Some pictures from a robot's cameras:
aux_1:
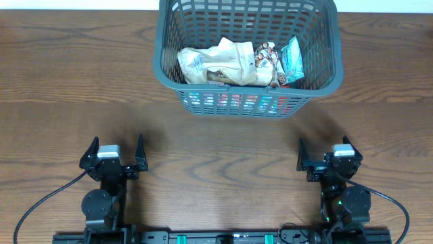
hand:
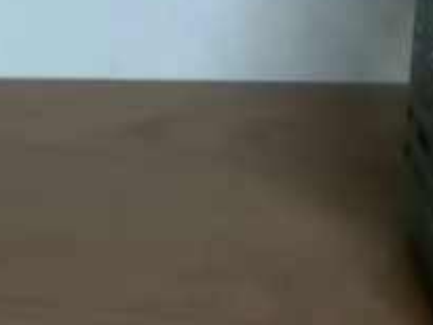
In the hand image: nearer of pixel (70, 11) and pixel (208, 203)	pixel (208, 203)
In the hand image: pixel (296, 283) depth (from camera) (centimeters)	38
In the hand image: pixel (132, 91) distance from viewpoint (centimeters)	60
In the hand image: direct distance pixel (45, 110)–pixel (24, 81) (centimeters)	7
